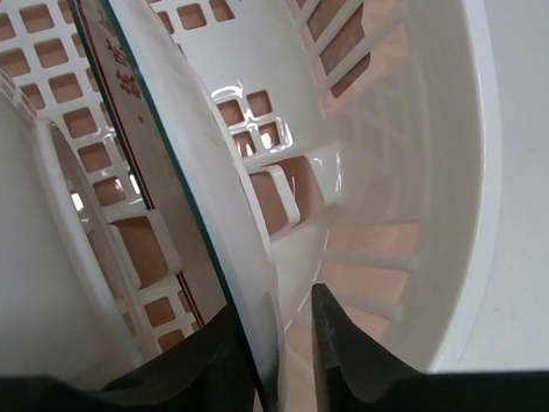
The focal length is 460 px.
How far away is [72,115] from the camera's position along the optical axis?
0.282m

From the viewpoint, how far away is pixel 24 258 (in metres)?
0.111

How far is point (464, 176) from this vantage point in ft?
0.553

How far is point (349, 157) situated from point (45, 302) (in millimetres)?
187

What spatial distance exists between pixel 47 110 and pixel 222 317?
0.223 m

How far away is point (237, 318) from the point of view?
99 mm

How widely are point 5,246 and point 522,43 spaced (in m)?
0.396

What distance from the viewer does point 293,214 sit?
10.28 inches

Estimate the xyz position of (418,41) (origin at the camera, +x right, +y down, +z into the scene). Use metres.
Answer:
(0.060, -0.069, 0.192)

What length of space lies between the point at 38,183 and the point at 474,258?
14.2 centimetres

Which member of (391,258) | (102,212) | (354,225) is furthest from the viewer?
(102,212)

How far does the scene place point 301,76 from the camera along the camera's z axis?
0.985ft

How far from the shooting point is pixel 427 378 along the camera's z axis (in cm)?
3.2

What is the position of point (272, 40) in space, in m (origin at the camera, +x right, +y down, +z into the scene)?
(-0.001, -0.108, 0.307)

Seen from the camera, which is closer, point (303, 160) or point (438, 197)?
point (438, 197)

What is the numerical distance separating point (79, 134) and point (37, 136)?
0.140m

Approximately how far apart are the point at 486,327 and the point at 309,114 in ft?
0.690

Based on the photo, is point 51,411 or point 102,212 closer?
point 51,411

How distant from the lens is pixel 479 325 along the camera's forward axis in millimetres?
336

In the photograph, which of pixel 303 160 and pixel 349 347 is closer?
pixel 349 347

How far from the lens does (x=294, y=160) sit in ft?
0.891

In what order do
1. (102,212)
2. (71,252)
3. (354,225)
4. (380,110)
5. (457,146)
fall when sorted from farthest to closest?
(102,212) → (354,225) → (380,110) → (457,146) → (71,252)

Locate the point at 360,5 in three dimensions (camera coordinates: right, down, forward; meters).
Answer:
(0.042, -0.098, 0.227)
